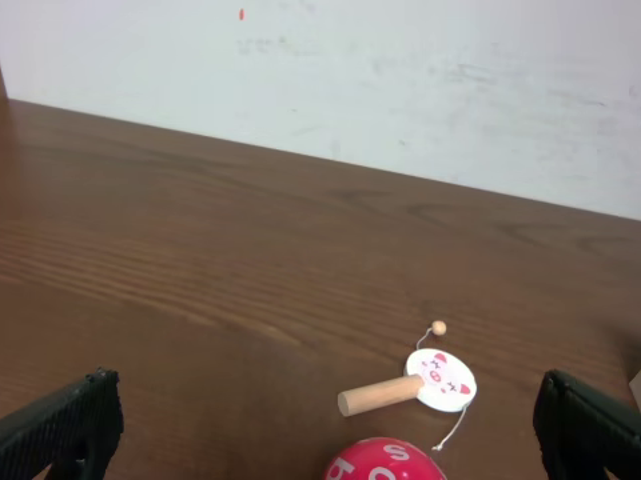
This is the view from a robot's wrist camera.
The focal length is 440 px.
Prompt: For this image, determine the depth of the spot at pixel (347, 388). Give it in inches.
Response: 11.6

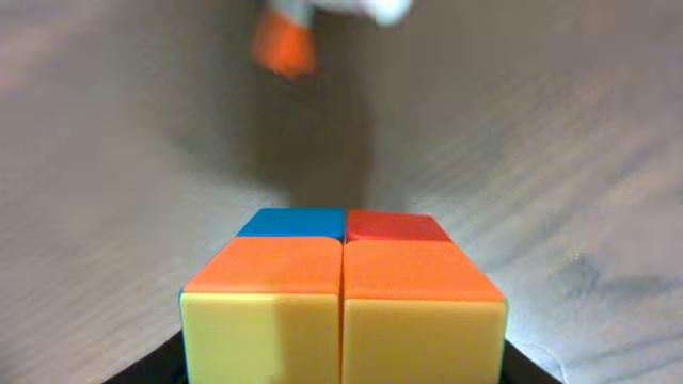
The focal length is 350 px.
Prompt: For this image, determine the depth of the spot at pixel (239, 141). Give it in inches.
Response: 5.5

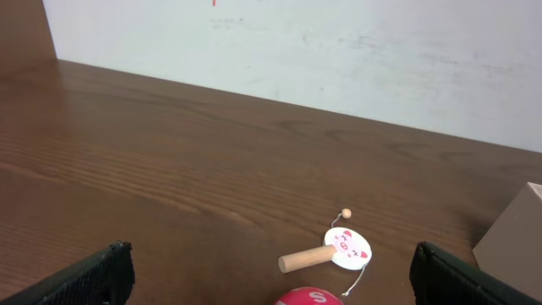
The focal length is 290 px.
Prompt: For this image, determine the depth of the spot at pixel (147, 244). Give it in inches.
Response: 11.0

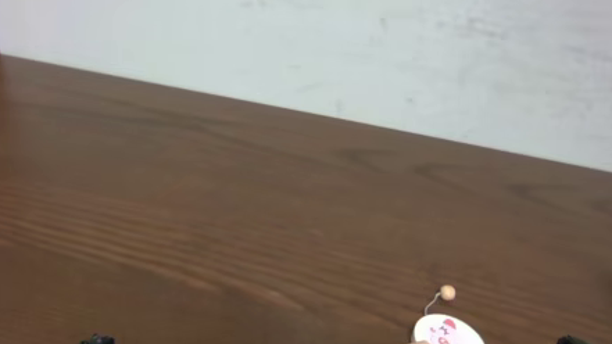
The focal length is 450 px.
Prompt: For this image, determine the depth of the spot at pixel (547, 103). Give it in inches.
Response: 21.5

